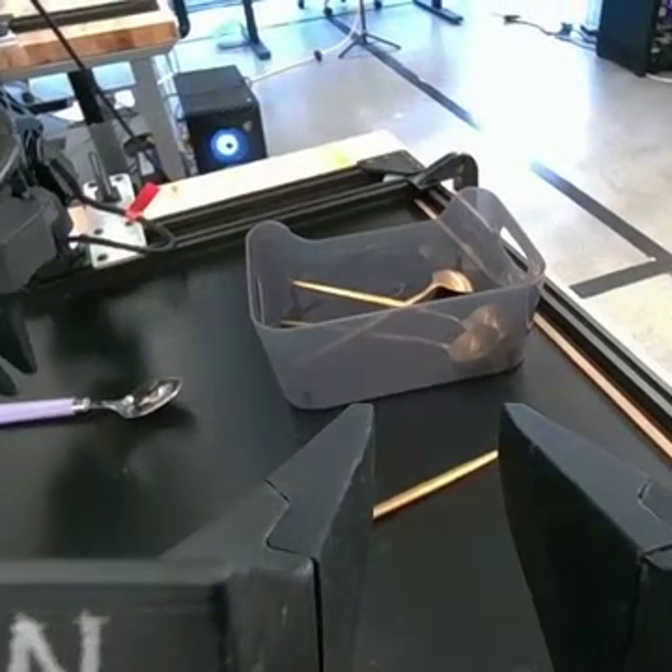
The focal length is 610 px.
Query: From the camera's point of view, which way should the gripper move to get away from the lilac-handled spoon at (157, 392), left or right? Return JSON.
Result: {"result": "right"}
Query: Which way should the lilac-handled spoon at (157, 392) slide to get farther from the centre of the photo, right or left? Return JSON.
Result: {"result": "left"}
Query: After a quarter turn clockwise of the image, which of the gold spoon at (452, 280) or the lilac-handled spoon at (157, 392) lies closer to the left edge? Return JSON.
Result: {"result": "the lilac-handled spoon"}
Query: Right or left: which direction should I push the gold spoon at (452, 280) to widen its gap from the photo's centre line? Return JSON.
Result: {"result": "right"}
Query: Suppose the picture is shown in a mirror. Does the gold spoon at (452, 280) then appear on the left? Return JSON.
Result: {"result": "yes"}
